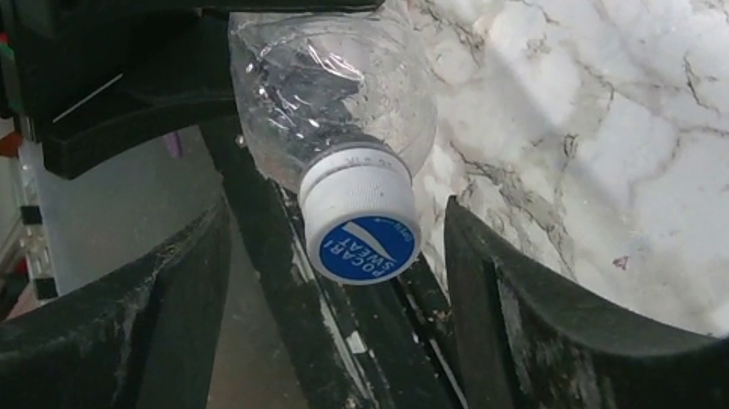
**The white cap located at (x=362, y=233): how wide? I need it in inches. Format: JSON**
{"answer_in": 1.1}

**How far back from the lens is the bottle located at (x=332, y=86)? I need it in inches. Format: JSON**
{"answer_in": 6.7}

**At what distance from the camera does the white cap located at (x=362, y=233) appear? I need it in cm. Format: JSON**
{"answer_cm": 14.5}

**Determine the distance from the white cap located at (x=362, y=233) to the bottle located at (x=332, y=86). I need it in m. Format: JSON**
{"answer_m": 0.047}

